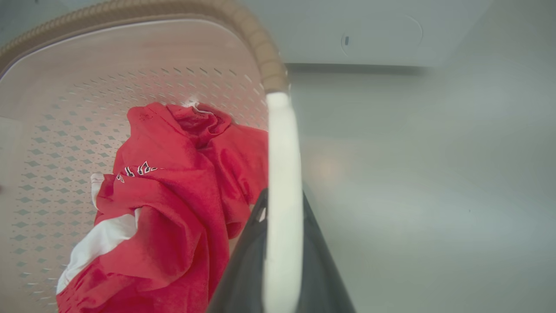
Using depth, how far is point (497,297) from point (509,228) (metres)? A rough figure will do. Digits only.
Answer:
0.08
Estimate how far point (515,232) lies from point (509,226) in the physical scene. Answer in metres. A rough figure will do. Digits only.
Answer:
0.01
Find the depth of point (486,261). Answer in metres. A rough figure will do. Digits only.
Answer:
0.22
